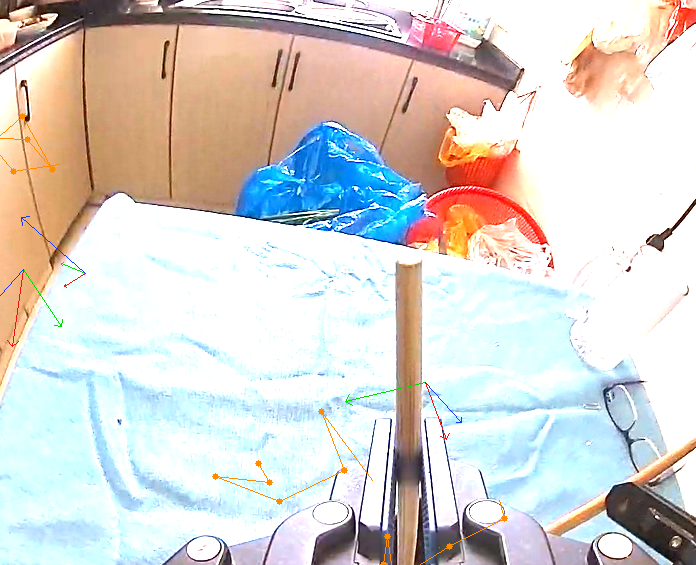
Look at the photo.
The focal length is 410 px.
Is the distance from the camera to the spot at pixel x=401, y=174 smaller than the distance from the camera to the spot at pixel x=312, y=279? no
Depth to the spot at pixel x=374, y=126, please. approximately 51 inches
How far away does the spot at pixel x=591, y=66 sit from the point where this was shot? approximately 29 inches
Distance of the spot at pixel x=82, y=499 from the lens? approximately 9 inches
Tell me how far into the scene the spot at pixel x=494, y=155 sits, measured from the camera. approximately 43 inches
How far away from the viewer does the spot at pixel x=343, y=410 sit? approximately 13 inches
